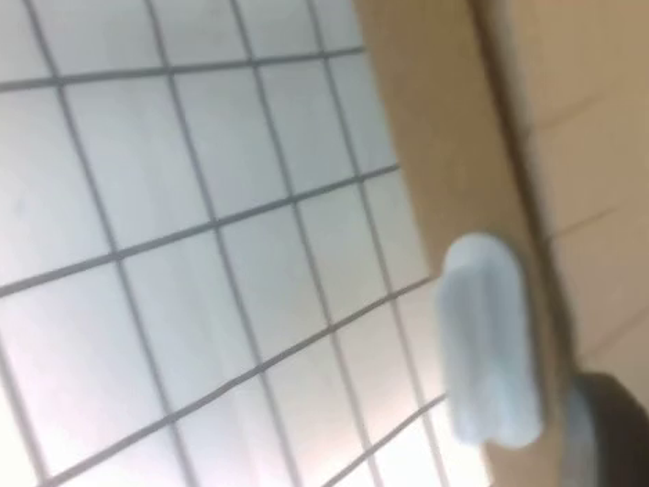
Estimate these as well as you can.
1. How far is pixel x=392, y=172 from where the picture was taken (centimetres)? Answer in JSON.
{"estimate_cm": 33.7}
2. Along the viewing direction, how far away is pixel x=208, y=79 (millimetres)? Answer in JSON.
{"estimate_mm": 269}
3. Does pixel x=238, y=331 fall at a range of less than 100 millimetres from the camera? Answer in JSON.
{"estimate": false}
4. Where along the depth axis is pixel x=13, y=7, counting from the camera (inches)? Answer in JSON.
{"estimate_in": 8.7}
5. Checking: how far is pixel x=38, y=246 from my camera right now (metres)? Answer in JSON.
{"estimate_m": 0.214}
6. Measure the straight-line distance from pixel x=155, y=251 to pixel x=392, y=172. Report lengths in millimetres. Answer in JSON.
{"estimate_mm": 126}
